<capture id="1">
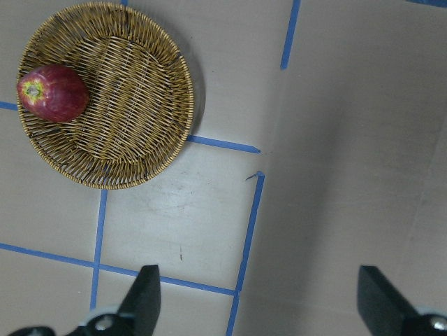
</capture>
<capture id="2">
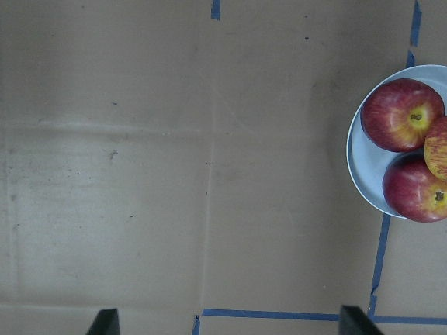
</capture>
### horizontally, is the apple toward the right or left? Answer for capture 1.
left

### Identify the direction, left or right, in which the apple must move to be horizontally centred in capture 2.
left

